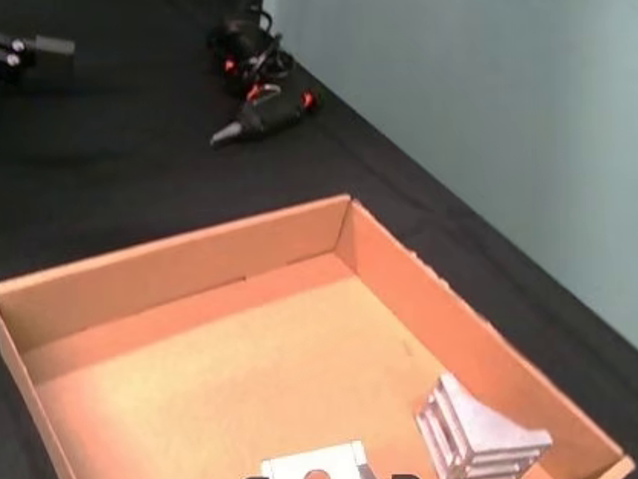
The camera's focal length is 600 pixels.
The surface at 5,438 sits 233 mm from the camera.
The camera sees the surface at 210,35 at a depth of 506 mm.
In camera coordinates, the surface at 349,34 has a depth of 957 mm.
